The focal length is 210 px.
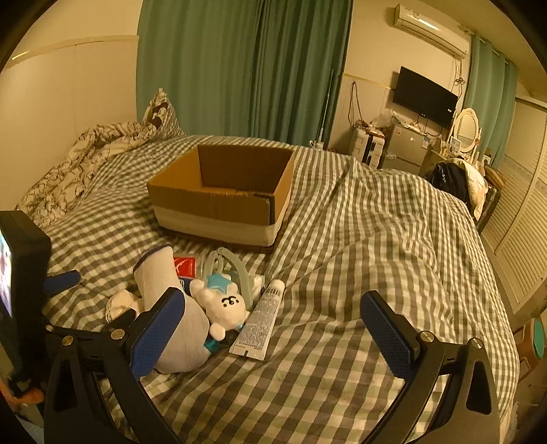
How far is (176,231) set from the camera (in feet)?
1.152

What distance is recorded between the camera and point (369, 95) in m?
1.681

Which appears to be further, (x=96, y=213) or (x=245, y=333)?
(x=96, y=213)

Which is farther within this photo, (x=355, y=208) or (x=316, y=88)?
(x=316, y=88)

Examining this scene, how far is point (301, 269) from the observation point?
286 millimetres

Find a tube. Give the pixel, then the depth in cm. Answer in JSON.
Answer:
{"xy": [262, 318], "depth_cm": 20.2}

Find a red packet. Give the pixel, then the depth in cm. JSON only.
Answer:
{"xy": [185, 266], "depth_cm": 24.3}

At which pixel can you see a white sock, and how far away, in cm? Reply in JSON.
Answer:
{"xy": [190, 329], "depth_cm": 16.9}

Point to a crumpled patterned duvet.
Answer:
(82, 161)

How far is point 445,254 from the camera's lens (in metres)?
0.340

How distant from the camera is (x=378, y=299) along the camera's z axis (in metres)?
0.090

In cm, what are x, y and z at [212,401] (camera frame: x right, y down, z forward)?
(-4.9, 13.8, 12.1)

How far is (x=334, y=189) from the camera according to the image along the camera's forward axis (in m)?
0.486

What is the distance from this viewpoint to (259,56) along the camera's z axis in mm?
1685

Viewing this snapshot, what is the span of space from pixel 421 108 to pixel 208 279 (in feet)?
8.008

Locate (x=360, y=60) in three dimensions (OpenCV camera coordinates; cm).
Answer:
(89.1, -172.6, 149.7)

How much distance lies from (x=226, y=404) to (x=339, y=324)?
0.408 feet

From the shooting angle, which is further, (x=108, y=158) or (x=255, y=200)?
(x=108, y=158)

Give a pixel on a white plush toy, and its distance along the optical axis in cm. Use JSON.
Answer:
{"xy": [224, 304], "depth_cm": 19.4}

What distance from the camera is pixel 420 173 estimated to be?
5.474ft

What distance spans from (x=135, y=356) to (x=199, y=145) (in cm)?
45.6

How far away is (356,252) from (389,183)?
0.303 meters
